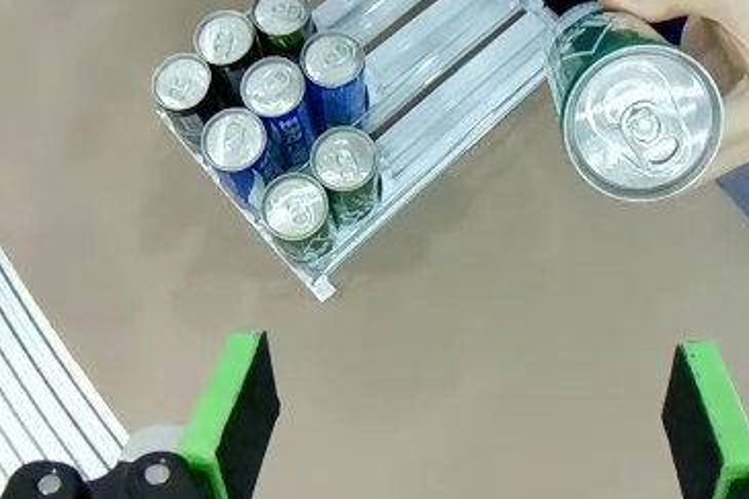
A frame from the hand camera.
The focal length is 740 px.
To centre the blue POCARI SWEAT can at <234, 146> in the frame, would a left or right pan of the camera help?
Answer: left
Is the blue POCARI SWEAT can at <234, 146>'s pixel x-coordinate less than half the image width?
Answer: yes
